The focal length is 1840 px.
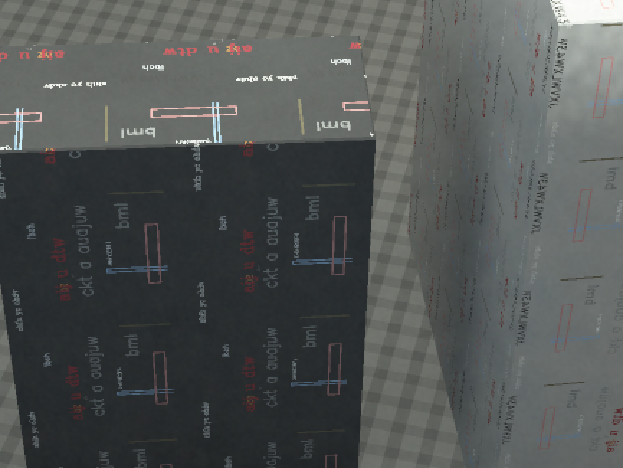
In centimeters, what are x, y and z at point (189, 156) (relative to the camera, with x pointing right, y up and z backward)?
(-4.7, 3.0, -70.9)

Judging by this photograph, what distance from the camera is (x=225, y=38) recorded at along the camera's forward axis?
1079mm

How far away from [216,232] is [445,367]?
188 millimetres

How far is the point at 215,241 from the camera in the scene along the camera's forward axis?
0.741m

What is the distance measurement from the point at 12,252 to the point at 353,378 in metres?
0.163

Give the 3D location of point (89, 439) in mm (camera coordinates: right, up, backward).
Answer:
(-98, -91, -820)

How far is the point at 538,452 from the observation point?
0.771m

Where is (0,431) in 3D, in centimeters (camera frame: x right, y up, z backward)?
(-14.4, -9.1, -86.3)

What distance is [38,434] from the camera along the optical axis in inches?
32.06

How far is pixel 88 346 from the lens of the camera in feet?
2.553

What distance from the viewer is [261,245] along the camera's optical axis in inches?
29.33

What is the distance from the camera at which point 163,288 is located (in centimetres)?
75.8

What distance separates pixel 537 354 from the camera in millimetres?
727

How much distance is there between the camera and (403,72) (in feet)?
3.474
